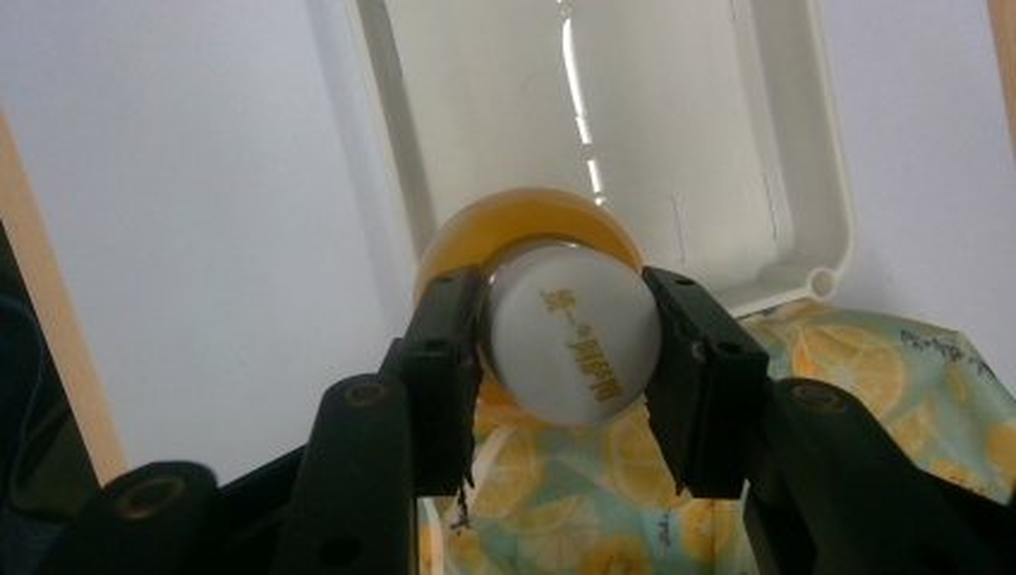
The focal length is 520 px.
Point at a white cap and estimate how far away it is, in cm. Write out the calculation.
Location: (573, 319)
Edge pixels: (572, 245), (572, 422)
Apparent size = 422 − 245 = 177 px
Physical size ≈ 3.1 cm
Depth = focal length × physical size ÷ apparent size = 520 × 3.1 ÷ 177 = 9.1 cm
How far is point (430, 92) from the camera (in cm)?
24.3
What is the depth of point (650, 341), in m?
0.092
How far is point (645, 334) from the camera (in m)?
0.092
